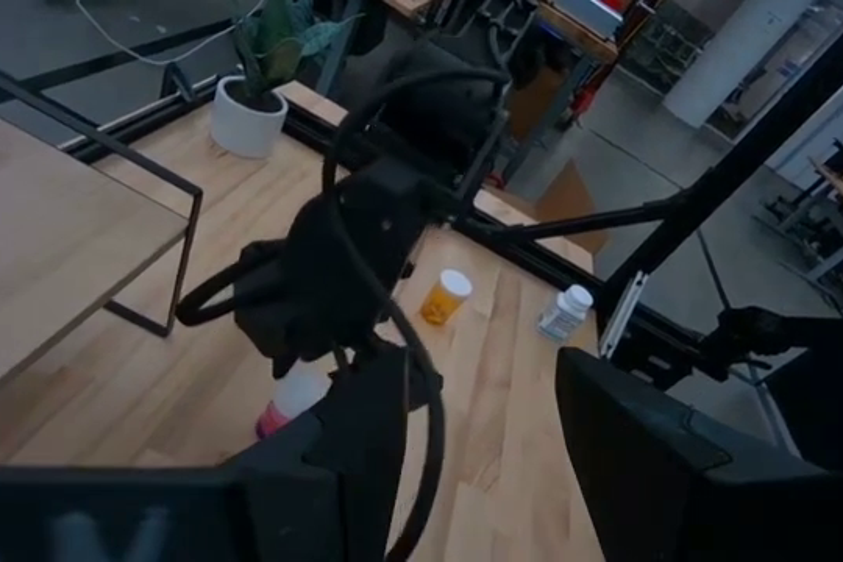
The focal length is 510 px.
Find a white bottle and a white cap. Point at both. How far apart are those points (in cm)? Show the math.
White bottle: at (565, 314), depth ≈ 74.4 cm
White cap: at (455, 281), depth ≈ 64.7 cm
Difference across the image ≈ 17.2 cm
Depth difference = 74.4 − 64.7 = 9.7 cm
Straight-line distance = √(difference across the image² + depth difference²) = √(17.2² + 9.7²) = 19.7 cm
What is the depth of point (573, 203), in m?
2.078
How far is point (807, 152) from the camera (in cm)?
519.7
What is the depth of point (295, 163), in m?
0.774
